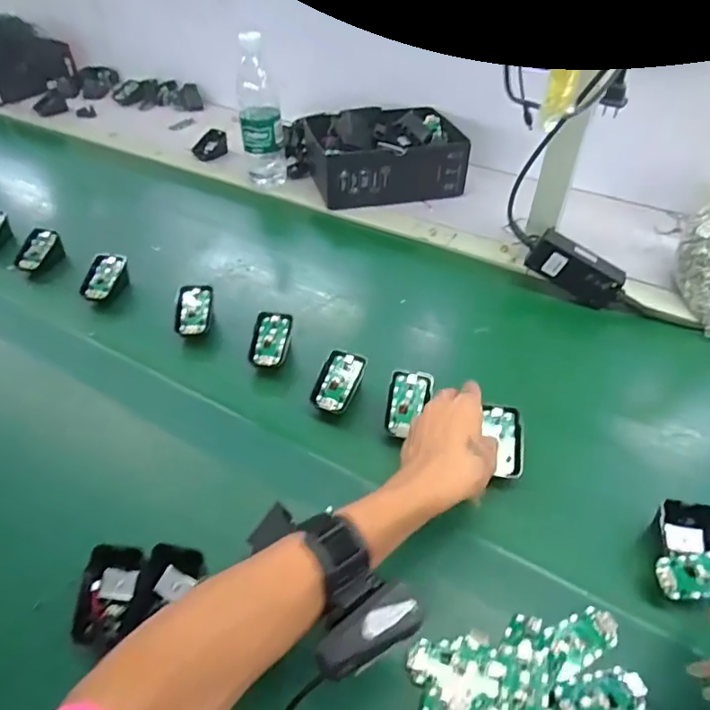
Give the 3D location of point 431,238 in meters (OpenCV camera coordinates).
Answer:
(0.116, -0.176, 0.775)

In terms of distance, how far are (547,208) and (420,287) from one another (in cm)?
28.0

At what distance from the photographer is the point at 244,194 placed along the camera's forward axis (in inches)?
35.17

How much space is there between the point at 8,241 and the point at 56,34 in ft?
2.782

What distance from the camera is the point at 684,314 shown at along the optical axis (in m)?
0.643

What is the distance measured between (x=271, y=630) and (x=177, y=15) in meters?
1.277

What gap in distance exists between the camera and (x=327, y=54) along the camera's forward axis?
112.4cm

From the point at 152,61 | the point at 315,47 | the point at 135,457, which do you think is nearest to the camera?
the point at 135,457

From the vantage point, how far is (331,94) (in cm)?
115.6

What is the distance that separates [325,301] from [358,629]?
1.441 feet

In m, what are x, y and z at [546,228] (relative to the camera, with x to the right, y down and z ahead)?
(0.249, -0.165, 0.666)

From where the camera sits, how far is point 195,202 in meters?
0.846

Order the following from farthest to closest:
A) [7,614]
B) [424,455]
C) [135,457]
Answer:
[135,457] → [7,614] → [424,455]

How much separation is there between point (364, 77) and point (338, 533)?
111.6 centimetres

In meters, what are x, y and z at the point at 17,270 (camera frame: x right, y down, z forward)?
(-0.477, -0.120, 0.724)

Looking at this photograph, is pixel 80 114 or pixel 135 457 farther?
pixel 80 114

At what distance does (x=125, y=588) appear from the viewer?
1.302 ft

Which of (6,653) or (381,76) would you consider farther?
(381,76)

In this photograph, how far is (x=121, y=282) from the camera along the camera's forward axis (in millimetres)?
685

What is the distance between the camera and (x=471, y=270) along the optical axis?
852 millimetres

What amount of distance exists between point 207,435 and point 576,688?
63.8cm

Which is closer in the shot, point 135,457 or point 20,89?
point 135,457

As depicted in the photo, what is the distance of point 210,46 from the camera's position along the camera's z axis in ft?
3.725
